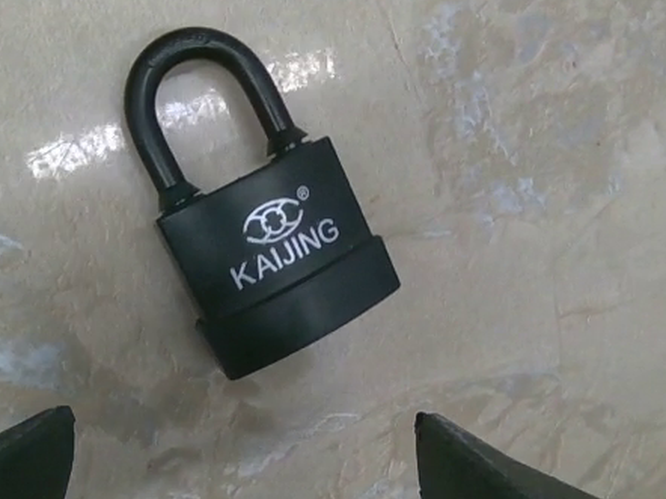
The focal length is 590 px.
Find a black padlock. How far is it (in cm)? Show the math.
Location: (281, 260)
Opposite edges: (161, 38), (318, 337)
Size in pixels = √((318 − 161)² + (337 − 38)²) = 338 px
Physical size ≈ 8.7 cm
Depth = focal length × physical size / size in pixels = 590 × 8.7 / 338 = 15.2 cm
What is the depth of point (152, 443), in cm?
18.2
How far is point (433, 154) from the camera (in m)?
0.19
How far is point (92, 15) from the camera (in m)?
0.15
